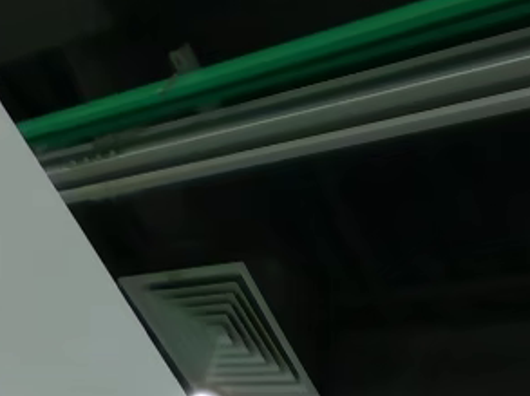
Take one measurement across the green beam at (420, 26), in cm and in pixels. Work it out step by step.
True size ~ 8.9 cm
Endpoints: (414, 3), (427, 48)
Apparent size = sqrt((427 - 414)**2 + (48 - 3)**2) = 47 px
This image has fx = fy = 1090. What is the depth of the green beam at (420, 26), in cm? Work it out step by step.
Distance from the camera = focal length * true size / apparent size = 1090 * 8.9 / 47 = 206.4 cm
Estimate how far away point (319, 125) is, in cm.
228.8
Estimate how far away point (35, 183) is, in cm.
79.4
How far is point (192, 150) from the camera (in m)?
2.574
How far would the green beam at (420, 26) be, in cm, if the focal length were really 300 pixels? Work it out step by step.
Distance from the camera = focal length * true size / apparent size = 300 * 8.9 / 47 = 56.8 cm
